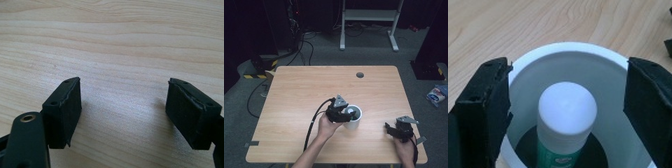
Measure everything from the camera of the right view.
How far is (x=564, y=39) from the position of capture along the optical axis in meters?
0.28

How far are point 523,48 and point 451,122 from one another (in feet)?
0.67

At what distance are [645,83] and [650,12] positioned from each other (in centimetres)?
26.7

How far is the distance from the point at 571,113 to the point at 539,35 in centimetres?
18.3

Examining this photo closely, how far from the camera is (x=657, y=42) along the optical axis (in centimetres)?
29.4

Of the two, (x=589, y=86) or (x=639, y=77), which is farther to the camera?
(x=589, y=86)

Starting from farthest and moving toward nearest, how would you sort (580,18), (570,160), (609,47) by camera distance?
1. (580,18)
2. (609,47)
3. (570,160)

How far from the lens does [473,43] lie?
0.850 ft

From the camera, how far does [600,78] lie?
157mm

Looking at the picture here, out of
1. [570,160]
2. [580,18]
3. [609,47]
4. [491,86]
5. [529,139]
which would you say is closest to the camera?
[491,86]

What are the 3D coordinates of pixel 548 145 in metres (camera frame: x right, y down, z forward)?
(-0.005, 0.028, 0.118)

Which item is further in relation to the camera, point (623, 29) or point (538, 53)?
point (623, 29)

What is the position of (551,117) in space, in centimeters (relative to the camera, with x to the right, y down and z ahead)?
(-0.4, 1.4, 10.7)

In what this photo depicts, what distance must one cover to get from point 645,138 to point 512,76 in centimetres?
6.3

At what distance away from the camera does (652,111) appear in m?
0.08

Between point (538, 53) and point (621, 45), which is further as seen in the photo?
point (621, 45)

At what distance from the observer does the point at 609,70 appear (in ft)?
0.49

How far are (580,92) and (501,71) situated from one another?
4.0 cm

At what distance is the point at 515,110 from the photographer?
0.504ft

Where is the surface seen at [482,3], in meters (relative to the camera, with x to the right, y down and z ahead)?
(-0.095, -0.099, 0.296)

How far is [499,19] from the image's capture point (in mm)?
284

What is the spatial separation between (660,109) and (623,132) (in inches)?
3.59

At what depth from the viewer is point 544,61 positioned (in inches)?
5.64
